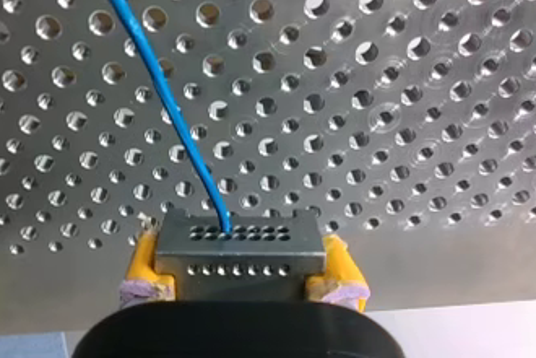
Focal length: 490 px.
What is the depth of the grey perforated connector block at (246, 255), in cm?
11.4
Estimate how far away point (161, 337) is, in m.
0.08
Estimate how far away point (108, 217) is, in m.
0.24
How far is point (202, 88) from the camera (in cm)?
19.8
